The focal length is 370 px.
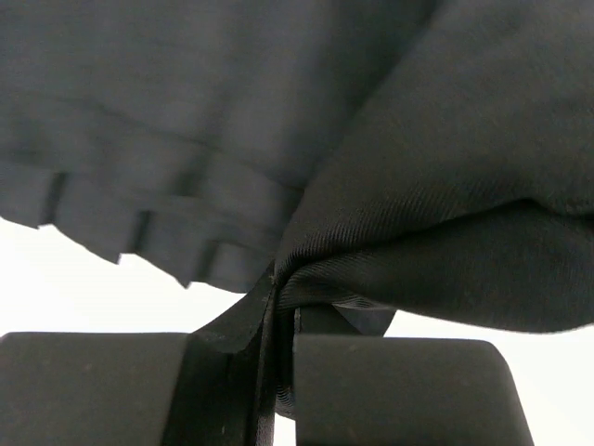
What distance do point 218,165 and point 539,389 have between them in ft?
1.04

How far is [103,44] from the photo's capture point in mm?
194

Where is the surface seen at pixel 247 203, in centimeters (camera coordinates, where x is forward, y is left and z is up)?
(21.3, 3.4, 1.0)

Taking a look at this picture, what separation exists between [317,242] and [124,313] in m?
0.23

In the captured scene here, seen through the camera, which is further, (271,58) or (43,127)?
(43,127)

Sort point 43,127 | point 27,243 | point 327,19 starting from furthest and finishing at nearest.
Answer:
point 27,243
point 43,127
point 327,19

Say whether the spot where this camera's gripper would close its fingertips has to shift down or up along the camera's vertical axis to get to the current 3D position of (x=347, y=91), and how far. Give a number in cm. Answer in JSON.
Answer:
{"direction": "up", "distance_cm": 8.5}

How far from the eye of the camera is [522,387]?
0.993 feet

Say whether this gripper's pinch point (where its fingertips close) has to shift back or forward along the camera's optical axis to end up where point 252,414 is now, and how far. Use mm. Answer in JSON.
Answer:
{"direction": "back", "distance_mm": 85}

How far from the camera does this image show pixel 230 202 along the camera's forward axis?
21.6 centimetres

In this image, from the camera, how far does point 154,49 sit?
0.19 m

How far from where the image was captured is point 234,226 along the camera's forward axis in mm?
226

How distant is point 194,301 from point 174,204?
0.261 feet

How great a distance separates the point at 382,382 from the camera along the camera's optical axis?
0.102ft

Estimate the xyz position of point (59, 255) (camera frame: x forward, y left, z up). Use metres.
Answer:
(0.254, 0.173, -0.024)

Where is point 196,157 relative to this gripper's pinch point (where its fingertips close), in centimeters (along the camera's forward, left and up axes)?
(6.4, 5.8, 5.6)

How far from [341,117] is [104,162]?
14.9cm

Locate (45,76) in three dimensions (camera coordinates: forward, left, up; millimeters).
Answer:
(204, 147, 82)

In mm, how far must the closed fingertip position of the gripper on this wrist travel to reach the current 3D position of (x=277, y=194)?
70

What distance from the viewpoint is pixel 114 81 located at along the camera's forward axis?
0.20 m

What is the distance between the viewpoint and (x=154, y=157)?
21.5 centimetres

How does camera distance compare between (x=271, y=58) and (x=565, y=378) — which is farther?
(x=565, y=378)

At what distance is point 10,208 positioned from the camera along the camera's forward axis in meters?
0.24

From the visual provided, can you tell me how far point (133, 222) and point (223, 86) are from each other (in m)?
0.11

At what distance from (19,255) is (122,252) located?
77 millimetres

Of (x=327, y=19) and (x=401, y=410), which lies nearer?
(x=401, y=410)

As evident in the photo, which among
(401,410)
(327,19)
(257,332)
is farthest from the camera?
(327,19)
